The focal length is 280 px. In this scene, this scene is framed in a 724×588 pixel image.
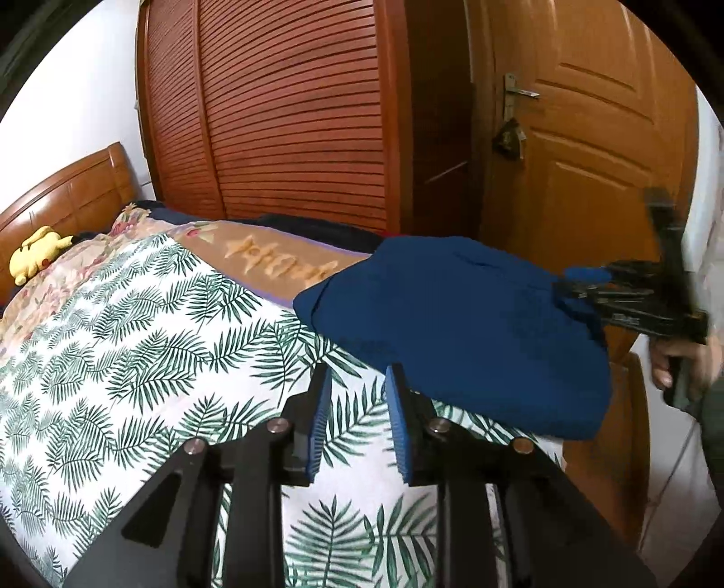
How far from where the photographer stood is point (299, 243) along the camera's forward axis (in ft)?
1.65

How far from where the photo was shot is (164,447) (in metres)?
0.23

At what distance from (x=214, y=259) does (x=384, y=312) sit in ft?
1.28

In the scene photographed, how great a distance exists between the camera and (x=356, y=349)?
0.931 feet

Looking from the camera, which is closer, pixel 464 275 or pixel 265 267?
pixel 464 275

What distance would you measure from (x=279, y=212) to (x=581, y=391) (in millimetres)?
780

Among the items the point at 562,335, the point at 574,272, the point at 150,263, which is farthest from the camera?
the point at 150,263

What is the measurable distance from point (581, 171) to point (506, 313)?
0.82 metres

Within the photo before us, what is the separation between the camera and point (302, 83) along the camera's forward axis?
47.0 centimetres

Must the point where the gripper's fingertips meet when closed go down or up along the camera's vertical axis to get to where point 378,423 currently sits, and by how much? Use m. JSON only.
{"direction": "down", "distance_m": 0.078}

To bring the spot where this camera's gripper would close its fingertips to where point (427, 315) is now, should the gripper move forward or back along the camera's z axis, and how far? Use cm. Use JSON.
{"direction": "forward", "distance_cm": 13.0}

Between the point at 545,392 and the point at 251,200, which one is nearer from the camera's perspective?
the point at 545,392

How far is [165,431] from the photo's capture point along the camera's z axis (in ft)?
0.83

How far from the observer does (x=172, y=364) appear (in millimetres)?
342

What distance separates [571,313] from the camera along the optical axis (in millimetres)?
233

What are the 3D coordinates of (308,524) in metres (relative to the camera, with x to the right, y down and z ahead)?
(-0.043, 0.186, 0.173)

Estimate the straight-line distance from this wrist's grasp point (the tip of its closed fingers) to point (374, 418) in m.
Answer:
0.14

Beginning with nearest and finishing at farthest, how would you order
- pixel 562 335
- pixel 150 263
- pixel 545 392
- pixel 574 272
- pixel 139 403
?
1. pixel 545 392
2. pixel 562 335
3. pixel 574 272
4. pixel 139 403
5. pixel 150 263

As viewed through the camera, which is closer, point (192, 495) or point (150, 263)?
point (192, 495)

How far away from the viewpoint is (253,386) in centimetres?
31.0

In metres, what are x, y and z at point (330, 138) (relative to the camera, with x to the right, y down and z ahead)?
(-0.063, -0.351, 0.525)

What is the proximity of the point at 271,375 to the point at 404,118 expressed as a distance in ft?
1.53

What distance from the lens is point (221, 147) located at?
715mm

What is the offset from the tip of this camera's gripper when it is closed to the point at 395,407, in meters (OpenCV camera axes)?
(0.013, 0.003, -0.038)

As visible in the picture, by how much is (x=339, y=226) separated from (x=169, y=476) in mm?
539

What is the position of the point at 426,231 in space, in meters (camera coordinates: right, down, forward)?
(0.154, -0.160, 0.613)

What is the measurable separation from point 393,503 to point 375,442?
0.06m
